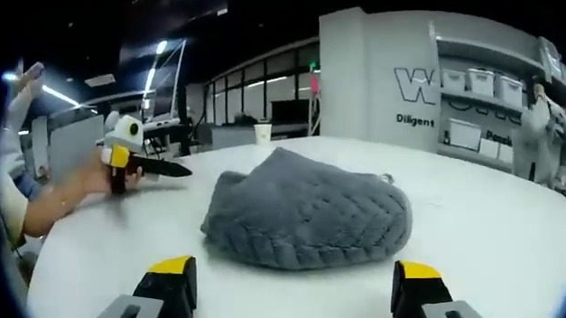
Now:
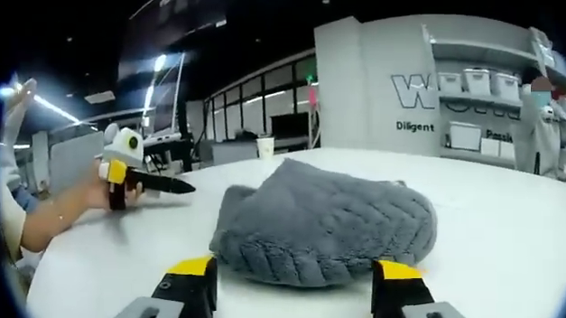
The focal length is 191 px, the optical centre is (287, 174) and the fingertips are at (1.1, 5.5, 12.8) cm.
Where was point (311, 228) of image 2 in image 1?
[291, 215]
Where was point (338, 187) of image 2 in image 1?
[320, 178]
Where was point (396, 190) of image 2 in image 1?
[376, 185]
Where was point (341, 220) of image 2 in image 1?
[319, 210]
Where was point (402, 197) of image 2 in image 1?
[379, 192]
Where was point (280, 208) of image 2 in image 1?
[265, 195]
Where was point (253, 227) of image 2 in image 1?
[239, 211]
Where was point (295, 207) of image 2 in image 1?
[279, 195]
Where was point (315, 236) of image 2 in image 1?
[293, 222]
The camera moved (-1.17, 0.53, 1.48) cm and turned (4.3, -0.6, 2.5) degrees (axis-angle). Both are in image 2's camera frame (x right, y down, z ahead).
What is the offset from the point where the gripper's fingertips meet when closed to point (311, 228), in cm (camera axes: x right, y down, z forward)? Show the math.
Match in image 1: (291, 215)
Lens distortion: small
Corrected for the turn = (291, 215) rotated by (-4.3, 0.6, -2.5) degrees = (295, 230)
Shift in x = 295 − 311 = -16 px
Pixels from centre = 295 − 287 = 8 px
Depth = (focal length × move right − pixels from centre × move ahead) ÷ shift = (191 × (-1.17) − 8 × 1.48) ÷ (-16) = (-223.47 − 11.84) ÷ (-16) = -235.31 ÷ (-16) = 14.7 cm
Right of the camera ≈ 1.9 cm
Down from the camera ≈ 4.3 cm
From the fingertips = (right, down, depth) − fingertips = (1.9, 4.3, 14.7) − (1.1, 5.5, 12.8) = (0.8, -1.2, 1.9) cm
Would closing now pinch that exact spot? no
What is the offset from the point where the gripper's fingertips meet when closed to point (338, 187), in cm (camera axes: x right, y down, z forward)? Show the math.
Match in image 1: (320, 178)
Lens distortion: too large to triangulate
Estimated depth ≈ 18.4 cm
Right of the camera = (x − centre x) × depth ÷ focal length = (338 − 287) × 18.4 ÷ 191 = 4.9 cm
Down from the camera = (y − centre y) × depth ÷ focal length = (187 − 174) × 18.4 ÷ 191 = 1.3 cm
From the fingertips = (right, down, depth) − fingertips = (4.9, 1.3, 18.4) − (1.1, 5.5, 12.8) = (3.8, -4.2, 5.6) cm
Would closing now pinch that exact spot? no
